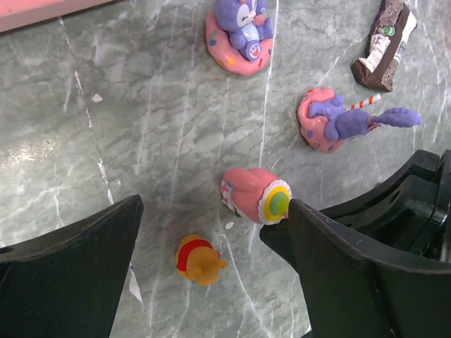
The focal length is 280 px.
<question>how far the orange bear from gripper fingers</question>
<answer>5.2 centimetres</answer>
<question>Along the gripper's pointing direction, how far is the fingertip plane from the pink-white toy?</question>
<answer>2.6 centimetres</answer>
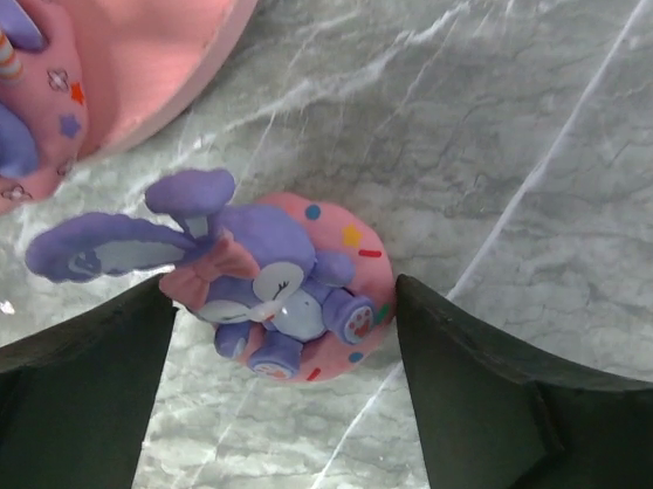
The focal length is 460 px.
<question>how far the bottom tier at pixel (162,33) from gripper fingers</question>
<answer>8.2 centimetres</answer>
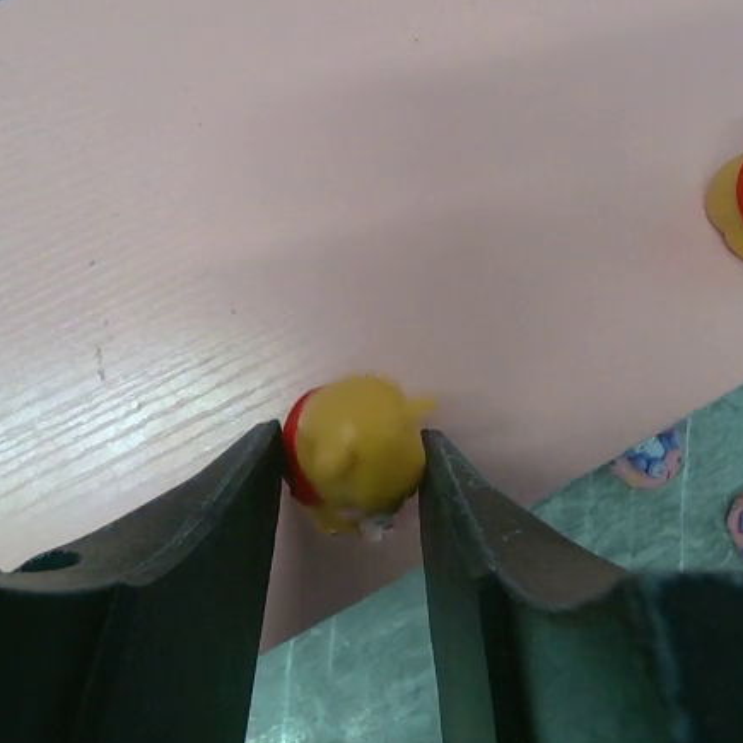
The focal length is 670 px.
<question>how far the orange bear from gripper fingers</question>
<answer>2.2 centimetres</answer>
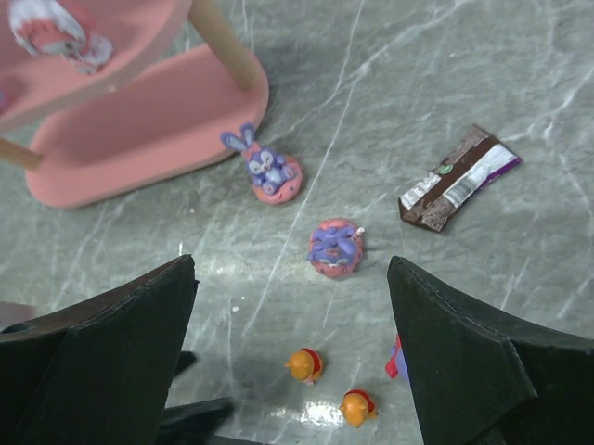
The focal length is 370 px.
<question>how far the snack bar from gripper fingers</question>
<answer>27.1 centimetres</answer>
